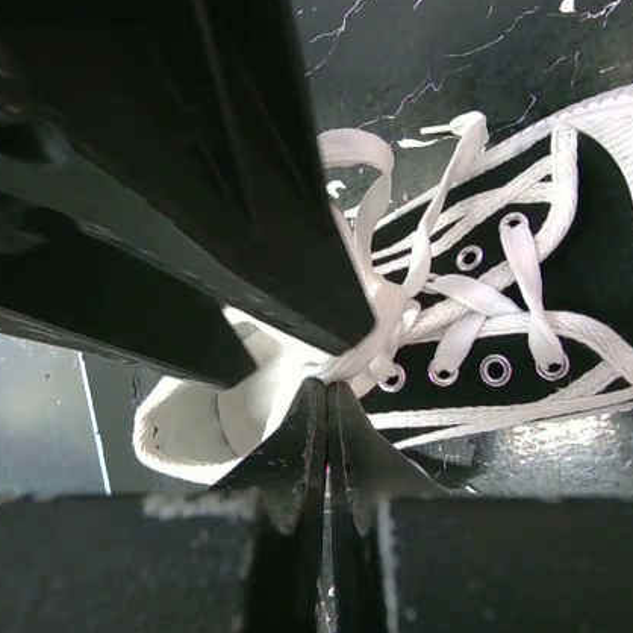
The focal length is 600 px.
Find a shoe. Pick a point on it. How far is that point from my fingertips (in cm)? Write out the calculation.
Where the fingertips would meet: pixel (327, 392), depth ≈ 14.9 cm
Shoe: pixel (609, 259), depth ≈ 15.9 cm
Ahead = object depth − fingertip depth = 15.9 − 14.9 = 1.0 cm
Right of the fingertips ≈ 7.6 cm
Down from the fingertips ≈ -3.4 cm
Distance = √(ahead² + right² + down²) = √(1.0² + 7.6² + (-3.4)²) = 8.4 cm
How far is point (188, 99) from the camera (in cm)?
10.0
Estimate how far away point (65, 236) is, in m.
0.135
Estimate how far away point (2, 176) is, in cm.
7.9
